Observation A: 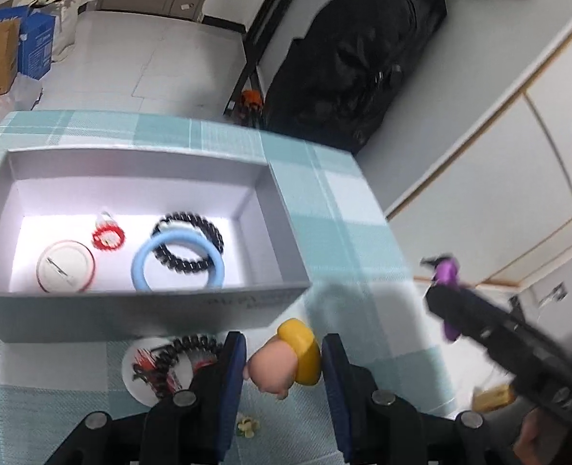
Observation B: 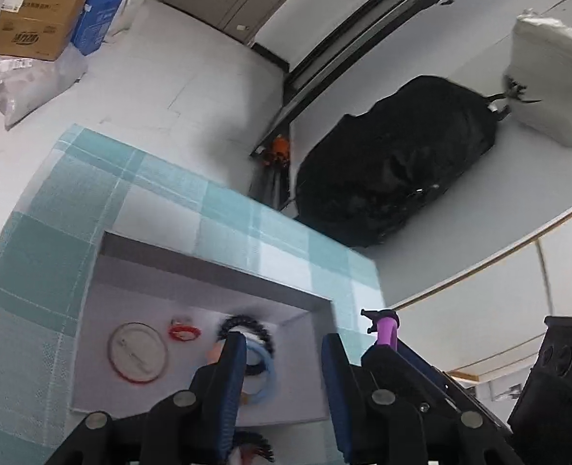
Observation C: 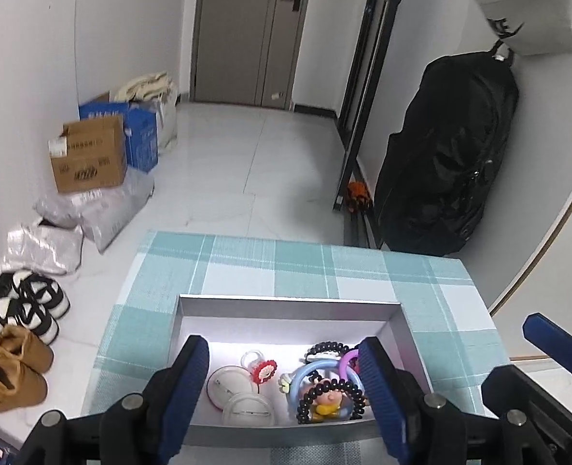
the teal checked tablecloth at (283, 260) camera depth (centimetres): 34
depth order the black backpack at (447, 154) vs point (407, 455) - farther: black backpack at (447, 154)
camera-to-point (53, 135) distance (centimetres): 81
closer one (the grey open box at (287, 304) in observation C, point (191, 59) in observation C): grey open box at (287, 304) in observation C
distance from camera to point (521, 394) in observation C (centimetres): 7
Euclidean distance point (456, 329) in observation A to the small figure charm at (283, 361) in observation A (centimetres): 9
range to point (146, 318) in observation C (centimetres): 25
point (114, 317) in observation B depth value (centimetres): 17
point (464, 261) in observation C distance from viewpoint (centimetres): 56
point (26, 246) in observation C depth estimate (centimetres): 66
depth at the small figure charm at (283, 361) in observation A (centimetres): 10
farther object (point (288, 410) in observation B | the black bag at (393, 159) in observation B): black bag at (393, 159) in observation B
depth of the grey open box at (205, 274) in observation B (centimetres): 19
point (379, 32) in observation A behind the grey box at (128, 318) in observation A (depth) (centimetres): 24
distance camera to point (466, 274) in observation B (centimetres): 45
